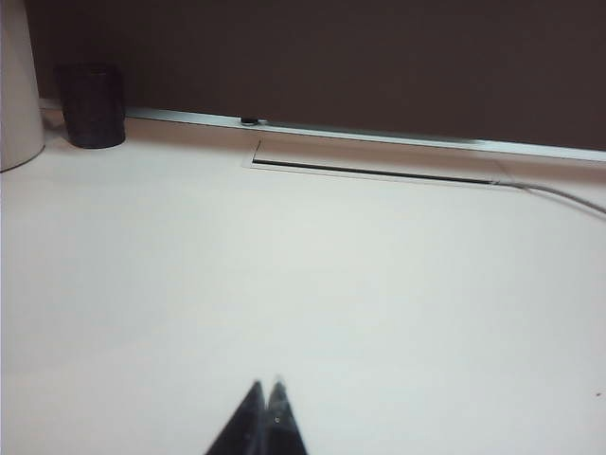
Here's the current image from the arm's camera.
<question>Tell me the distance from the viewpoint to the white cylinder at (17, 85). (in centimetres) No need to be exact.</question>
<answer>50 cm</answer>
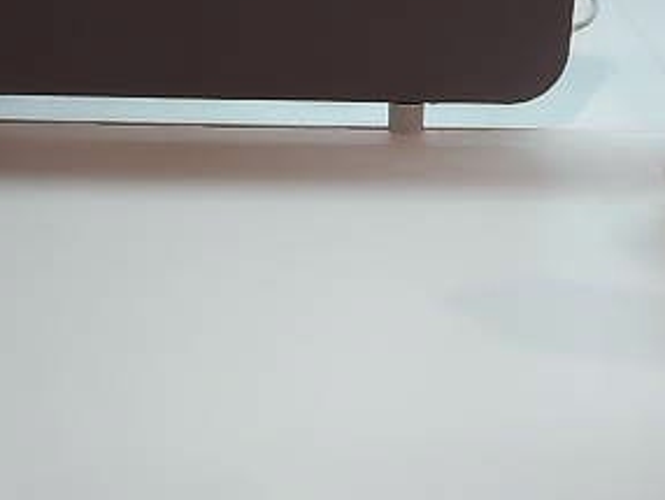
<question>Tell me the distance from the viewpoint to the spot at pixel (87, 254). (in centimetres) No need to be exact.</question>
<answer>55 cm</answer>
